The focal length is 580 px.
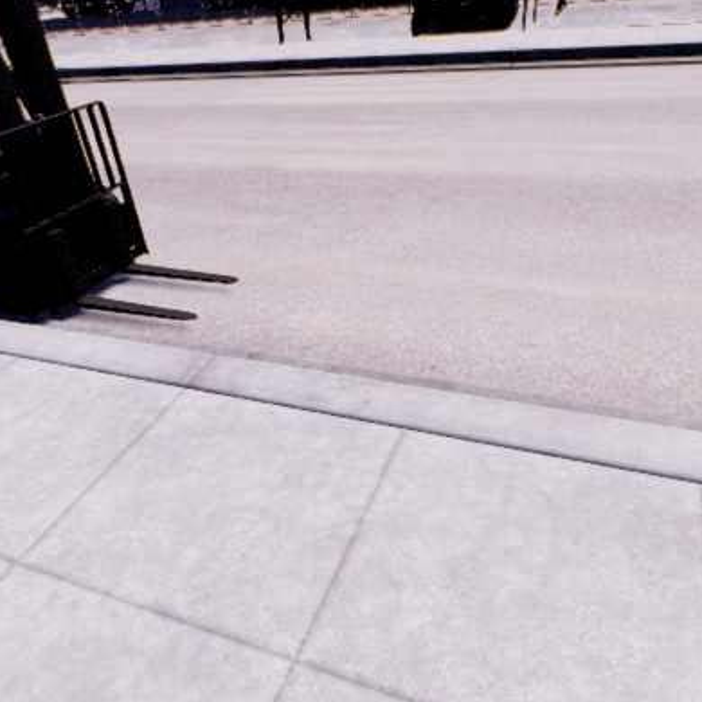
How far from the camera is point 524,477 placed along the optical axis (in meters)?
2.43

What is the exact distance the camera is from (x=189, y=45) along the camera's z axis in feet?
75.6

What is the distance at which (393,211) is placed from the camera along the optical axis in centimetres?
606

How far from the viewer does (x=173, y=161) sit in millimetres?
8401

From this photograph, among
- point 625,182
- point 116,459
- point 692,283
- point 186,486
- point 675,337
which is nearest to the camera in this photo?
point 186,486

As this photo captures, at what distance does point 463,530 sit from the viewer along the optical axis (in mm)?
2203

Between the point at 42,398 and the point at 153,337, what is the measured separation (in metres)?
1.03

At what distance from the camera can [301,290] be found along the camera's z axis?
470cm

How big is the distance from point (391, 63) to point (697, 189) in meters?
8.90

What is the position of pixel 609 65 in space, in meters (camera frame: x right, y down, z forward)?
(4.68, -5.07, 11.57)

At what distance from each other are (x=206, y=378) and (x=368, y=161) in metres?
5.21

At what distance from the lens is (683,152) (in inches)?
275

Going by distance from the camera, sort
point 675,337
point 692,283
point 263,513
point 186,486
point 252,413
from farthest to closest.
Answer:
point 692,283 → point 675,337 → point 252,413 → point 186,486 → point 263,513

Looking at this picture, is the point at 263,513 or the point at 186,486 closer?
the point at 263,513

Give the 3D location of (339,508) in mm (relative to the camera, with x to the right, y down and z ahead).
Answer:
(-53, 670, 2336)

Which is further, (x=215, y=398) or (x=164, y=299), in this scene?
(x=164, y=299)

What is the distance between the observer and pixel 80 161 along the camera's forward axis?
14.7ft

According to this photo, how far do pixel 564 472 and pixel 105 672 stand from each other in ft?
6.35

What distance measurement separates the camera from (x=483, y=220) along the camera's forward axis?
18.6ft

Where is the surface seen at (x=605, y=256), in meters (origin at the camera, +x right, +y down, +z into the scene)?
(2.02, -0.71, 4.83)

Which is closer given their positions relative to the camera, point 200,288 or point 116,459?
point 116,459

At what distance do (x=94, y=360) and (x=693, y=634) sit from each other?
3229 mm

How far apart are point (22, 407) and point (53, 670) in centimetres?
172
